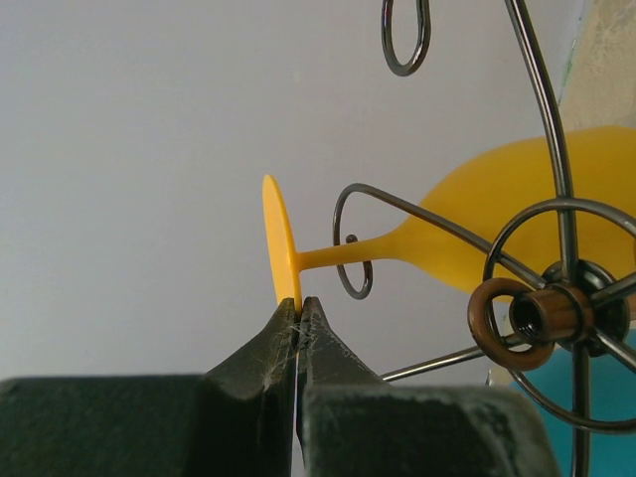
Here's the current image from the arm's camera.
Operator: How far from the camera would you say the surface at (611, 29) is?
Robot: 37.9cm.
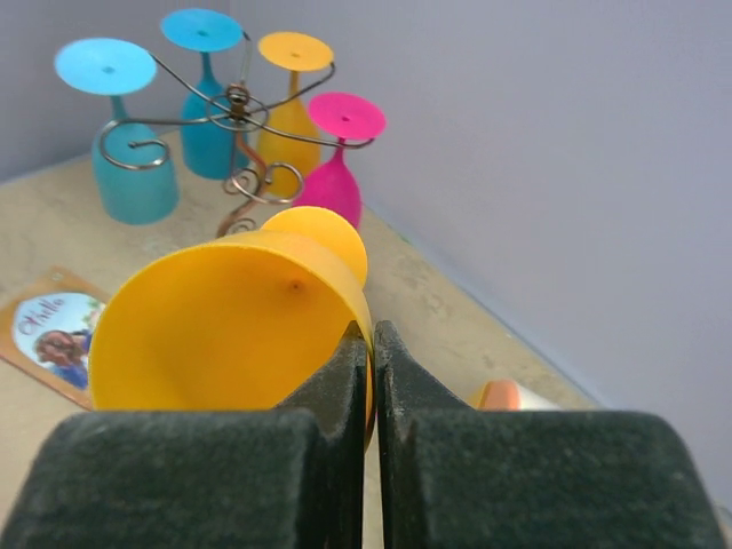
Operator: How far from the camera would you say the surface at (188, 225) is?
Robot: 72.3cm.
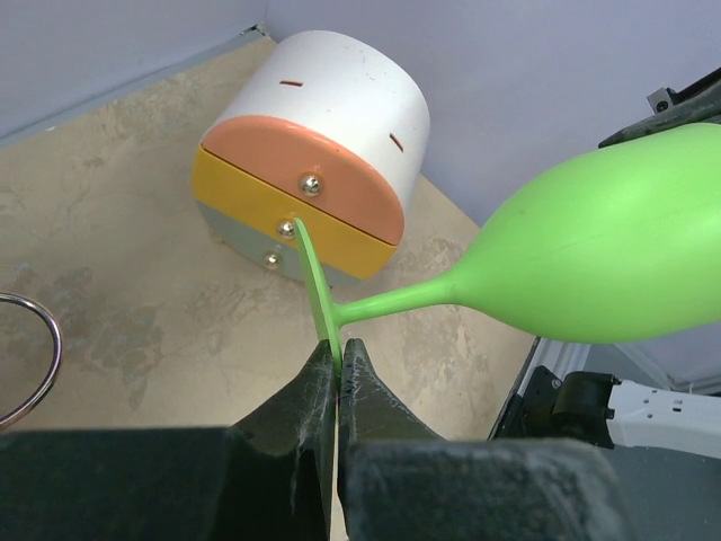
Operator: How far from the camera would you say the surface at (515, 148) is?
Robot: 70.3cm.
